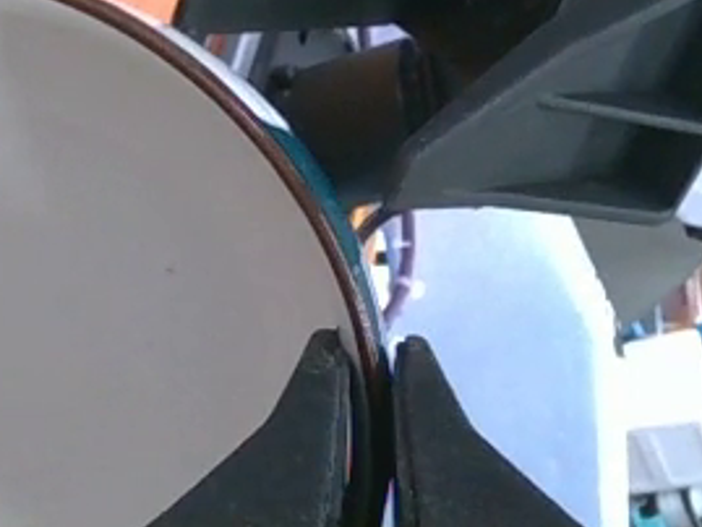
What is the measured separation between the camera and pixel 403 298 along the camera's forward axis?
1.828 feet

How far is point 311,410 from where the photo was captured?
112 mm

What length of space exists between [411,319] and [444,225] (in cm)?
9.2

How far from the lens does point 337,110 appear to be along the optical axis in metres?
0.436

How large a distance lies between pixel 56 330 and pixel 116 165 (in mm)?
25

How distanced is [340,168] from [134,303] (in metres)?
0.304

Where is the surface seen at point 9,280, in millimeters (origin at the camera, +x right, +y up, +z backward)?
(-43, -2, -145)

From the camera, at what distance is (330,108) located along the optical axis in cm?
43.7

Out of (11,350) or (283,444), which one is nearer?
(283,444)

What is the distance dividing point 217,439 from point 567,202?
115 mm

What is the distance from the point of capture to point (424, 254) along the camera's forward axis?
24.00 inches

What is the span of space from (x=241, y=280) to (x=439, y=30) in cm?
16.6

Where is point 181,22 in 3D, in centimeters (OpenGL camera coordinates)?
(-3.6, 5.1, -23.8)

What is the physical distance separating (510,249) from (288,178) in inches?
25.34

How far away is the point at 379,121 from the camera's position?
432mm

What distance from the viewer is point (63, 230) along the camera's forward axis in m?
0.141

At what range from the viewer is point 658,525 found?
12.542 ft

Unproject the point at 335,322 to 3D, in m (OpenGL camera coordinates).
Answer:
(-0.002, -0.007, -0.136)

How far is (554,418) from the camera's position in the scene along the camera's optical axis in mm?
772
